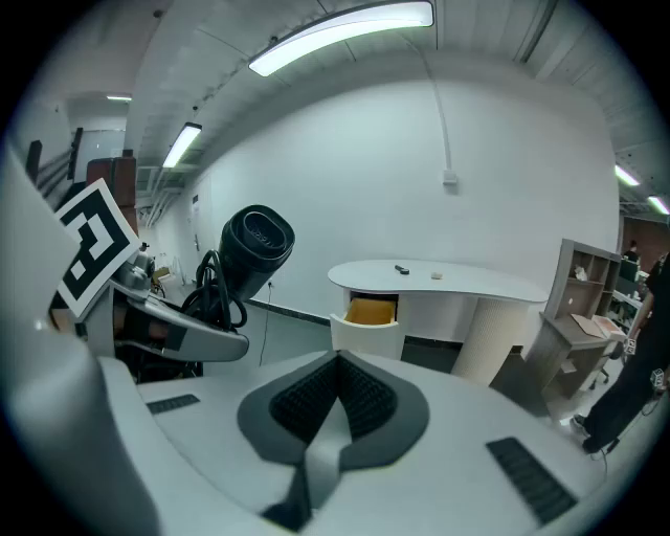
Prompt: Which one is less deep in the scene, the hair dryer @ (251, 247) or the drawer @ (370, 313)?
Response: the hair dryer

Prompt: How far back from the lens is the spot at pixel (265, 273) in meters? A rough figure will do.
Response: 0.14 metres

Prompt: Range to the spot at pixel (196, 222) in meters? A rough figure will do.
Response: 2.37 metres

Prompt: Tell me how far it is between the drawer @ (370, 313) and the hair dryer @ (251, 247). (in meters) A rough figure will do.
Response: 0.79 metres

